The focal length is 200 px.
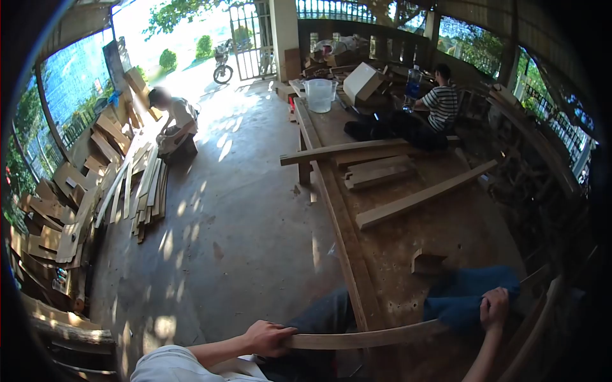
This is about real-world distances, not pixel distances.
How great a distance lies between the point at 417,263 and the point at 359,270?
0.17 metres

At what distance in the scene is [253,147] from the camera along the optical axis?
1.89m

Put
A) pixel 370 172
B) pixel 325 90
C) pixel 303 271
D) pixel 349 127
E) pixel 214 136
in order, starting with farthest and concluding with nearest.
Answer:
pixel 214 136
pixel 303 271
pixel 325 90
pixel 349 127
pixel 370 172

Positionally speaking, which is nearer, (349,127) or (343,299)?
(343,299)

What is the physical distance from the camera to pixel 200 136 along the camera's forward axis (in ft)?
6.77

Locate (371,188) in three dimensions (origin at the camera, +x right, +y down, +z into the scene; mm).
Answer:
(230, -23, 642)

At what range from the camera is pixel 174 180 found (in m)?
1.66

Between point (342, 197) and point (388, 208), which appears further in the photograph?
point (342, 197)

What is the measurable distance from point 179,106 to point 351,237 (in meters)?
1.90

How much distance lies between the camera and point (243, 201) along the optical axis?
1402 mm

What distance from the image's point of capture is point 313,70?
260.7cm

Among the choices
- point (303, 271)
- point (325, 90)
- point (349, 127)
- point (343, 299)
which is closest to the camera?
point (343, 299)

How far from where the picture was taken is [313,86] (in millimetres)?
933

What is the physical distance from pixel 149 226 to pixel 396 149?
70.17 inches

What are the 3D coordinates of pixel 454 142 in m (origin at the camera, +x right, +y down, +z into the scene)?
(0.802, -0.279, 0.794)

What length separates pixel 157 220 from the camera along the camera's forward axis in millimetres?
1327

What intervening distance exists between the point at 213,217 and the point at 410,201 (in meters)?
1.26

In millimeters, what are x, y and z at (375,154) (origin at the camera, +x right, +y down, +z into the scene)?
(274, -153, 710)

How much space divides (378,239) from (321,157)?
0.37 meters

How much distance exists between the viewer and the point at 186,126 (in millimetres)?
1645

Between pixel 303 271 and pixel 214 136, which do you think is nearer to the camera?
pixel 303 271

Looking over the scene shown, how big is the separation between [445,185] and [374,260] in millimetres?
426

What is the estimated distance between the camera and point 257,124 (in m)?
2.17
